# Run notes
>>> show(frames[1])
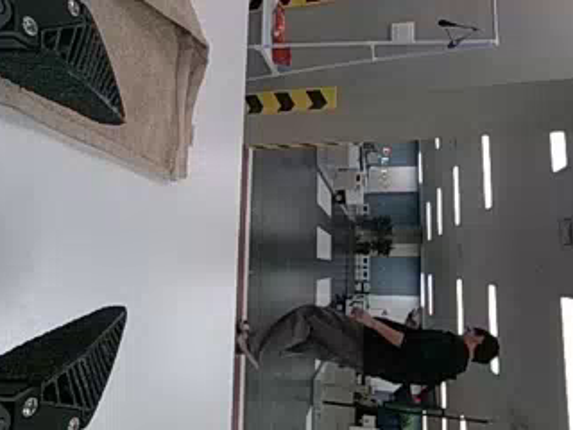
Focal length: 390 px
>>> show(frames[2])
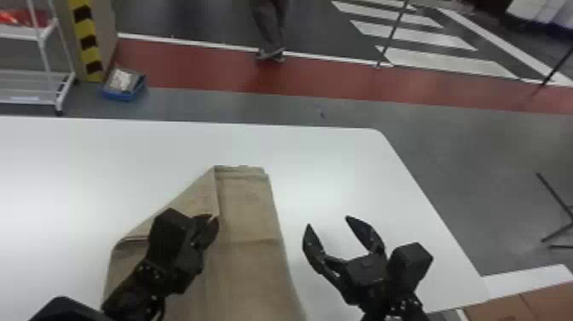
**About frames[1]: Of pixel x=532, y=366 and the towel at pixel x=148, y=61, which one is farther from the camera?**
Pixel x=532, y=366 is the more distant one.

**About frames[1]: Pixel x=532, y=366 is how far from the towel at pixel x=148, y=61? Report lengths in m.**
~5.29 m

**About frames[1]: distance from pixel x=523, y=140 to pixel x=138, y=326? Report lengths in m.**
The distance is about 5.34 m.

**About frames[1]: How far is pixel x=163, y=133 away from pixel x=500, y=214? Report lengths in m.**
Around 6.08 m, point to point.

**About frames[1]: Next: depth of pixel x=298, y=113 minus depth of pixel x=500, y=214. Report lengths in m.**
Estimated -3.21 m.

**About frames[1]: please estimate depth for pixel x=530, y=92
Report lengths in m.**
Approximately 2.06 m.

